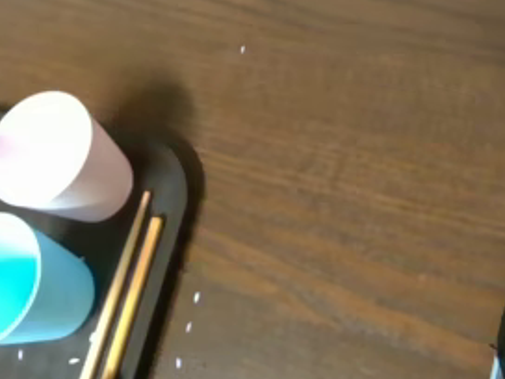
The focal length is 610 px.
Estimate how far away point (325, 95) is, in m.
0.429
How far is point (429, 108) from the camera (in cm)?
40.1
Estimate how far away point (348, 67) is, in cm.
43.3
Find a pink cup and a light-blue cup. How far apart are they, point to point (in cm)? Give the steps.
Pink cup: pixel (58, 166), depth ≈ 38.5 cm
Light-blue cup: pixel (12, 277), depth ≈ 40.1 cm
Offset across the image ≈ 8.4 cm
Depth offset = 40.1 − 38.5 = 1.6 cm
Total distance = √(offset across the image² + depth offset²) = √(8.4² + 1.6²) = 8.6 cm
